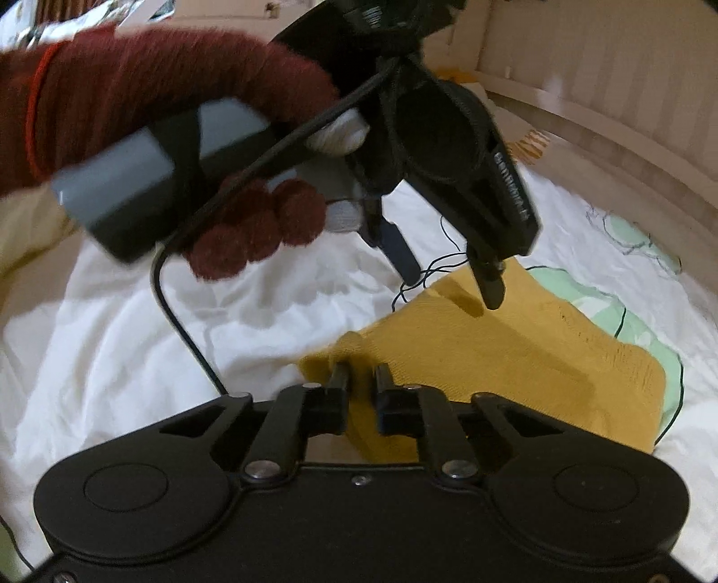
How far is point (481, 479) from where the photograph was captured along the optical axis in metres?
0.053

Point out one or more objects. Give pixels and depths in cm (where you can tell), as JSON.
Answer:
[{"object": "bed sheet", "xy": [135, 350], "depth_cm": 16.8}, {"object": "folded mustard-yellow garment", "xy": [515, 358]}, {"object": "dark red knitted glove", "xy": [176, 71], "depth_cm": 7.6}, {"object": "black cable", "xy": [168, 307]}]

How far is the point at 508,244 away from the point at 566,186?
785 mm

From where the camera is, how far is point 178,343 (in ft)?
0.595

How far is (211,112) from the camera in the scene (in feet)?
0.304

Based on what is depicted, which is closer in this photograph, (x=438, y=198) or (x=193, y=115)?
(x=193, y=115)

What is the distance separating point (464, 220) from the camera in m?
0.147

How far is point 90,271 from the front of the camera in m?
0.203

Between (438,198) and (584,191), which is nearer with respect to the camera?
(438,198)

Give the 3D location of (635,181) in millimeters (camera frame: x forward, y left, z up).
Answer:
(735, -839, 347)

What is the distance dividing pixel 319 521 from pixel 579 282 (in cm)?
40.3

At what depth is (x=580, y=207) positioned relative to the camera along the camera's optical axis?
61.5 cm

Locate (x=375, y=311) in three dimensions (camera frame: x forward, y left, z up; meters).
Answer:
(0.242, -0.009, -0.012)

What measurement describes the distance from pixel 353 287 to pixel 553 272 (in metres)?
0.233

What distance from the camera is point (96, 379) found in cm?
14.3

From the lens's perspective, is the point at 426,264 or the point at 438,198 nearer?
the point at 438,198

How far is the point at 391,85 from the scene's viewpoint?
0.351ft

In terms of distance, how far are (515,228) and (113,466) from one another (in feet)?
0.521
